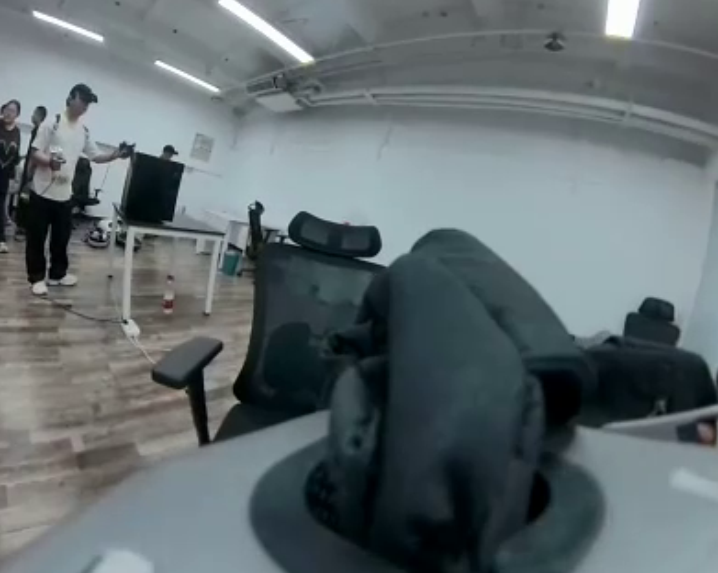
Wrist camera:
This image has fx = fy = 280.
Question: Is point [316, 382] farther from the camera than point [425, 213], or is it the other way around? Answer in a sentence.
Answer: The more distant is point [425, 213].

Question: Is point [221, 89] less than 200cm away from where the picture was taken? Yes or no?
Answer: no

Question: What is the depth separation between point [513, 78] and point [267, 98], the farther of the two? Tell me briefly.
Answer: 202cm behind.

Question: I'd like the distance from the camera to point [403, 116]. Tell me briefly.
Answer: About 337cm.

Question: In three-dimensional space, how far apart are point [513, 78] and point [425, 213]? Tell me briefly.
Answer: ~191cm

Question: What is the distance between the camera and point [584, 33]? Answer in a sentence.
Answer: It's roughly 112cm from the lens.

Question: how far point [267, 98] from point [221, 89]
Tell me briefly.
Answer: Around 100cm, point to point.

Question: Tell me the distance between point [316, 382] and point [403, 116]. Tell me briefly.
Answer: ~366cm

